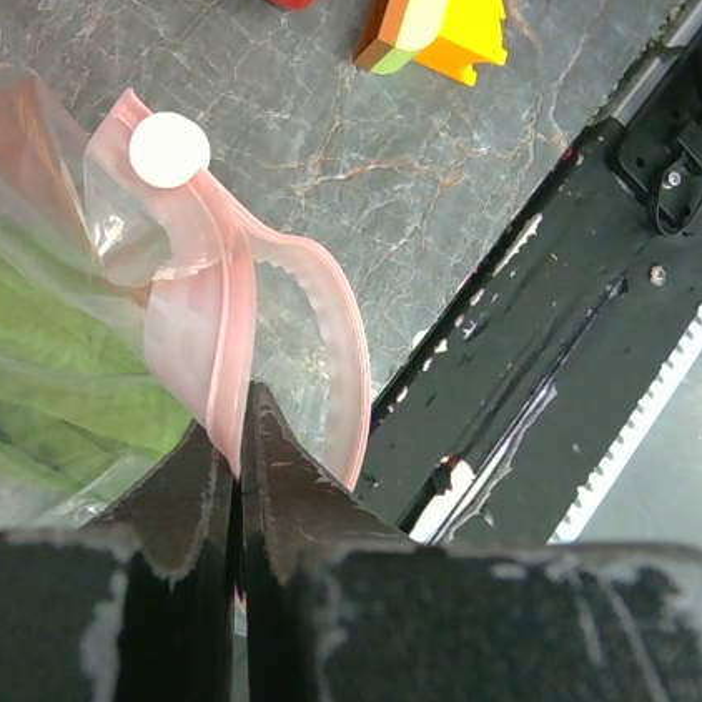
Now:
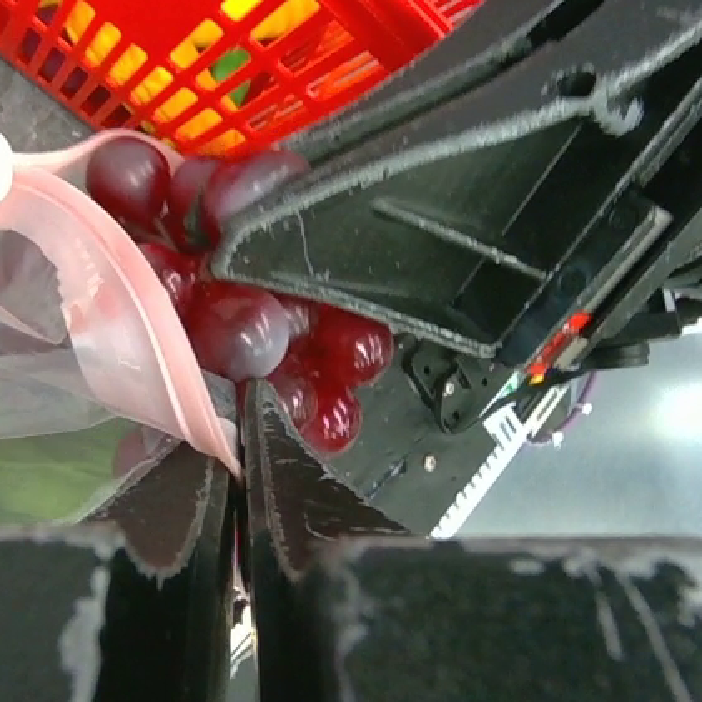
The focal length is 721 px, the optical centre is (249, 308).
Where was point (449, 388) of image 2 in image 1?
[674, 178]
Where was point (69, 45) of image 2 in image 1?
out of view
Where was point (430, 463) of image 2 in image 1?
[658, 275]
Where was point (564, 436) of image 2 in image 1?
out of view
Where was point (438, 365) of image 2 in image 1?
[654, 152]
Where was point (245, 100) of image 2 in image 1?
out of view
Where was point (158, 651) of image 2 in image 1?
on the gripper
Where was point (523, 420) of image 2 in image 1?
out of view
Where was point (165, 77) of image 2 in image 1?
out of view
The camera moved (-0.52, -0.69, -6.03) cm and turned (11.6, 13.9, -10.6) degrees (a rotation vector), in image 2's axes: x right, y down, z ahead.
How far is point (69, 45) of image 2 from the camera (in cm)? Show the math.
In image 1: out of view, so can't triangulate
Depth by eye ≈ 35.1 cm
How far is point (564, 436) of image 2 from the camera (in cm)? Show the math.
In image 1: out of view, so can't triangulate
Depth by eye ≈ 57.3 cm
